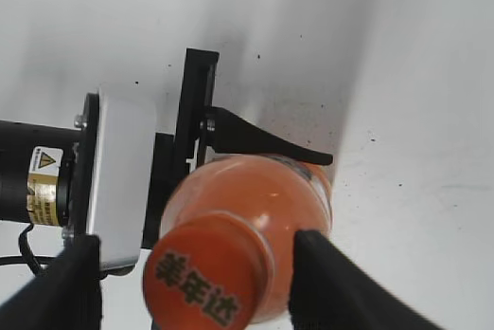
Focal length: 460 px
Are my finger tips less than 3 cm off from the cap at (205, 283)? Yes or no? Yes
